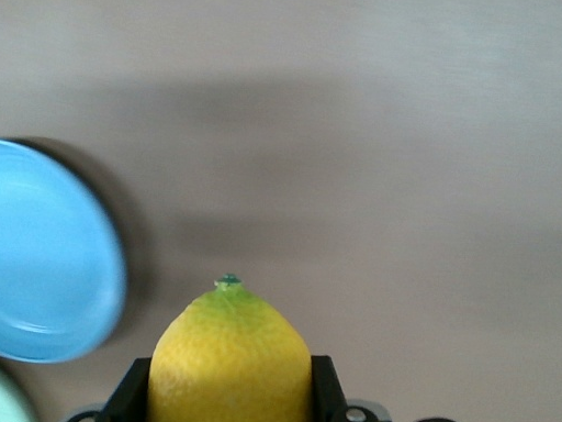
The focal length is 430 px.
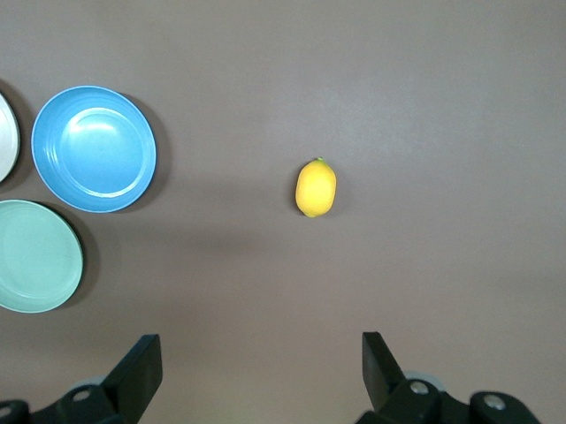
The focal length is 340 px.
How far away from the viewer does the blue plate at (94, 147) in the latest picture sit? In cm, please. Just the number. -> 55.4
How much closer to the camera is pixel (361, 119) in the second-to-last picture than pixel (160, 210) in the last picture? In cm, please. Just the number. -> 28.5
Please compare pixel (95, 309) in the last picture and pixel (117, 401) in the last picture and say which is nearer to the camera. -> pixel (117, 401) in the last picture
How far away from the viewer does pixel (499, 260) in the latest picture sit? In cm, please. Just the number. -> 57.9
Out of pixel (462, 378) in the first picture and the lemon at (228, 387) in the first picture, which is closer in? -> lemon at (228, 387) in the first picture
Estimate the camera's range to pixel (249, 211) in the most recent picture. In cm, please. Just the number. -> 57.7
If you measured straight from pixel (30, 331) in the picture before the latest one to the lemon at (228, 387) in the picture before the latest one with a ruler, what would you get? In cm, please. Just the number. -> 33.1
